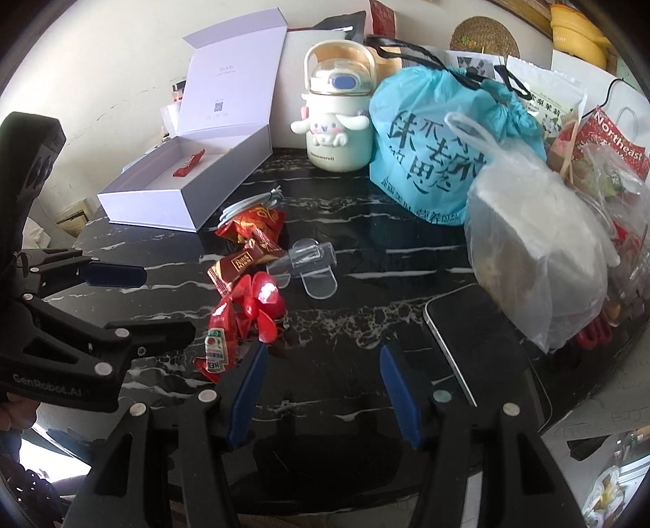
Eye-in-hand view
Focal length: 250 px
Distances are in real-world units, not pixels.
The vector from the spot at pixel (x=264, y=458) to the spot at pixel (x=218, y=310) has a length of 110 mm.
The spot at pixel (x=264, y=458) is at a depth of 126 mm.
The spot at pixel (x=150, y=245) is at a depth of 255 mm.
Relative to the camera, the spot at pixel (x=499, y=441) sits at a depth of 49 mm.
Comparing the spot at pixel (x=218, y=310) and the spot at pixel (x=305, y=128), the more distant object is the spot at pixel (x=305, y=128).
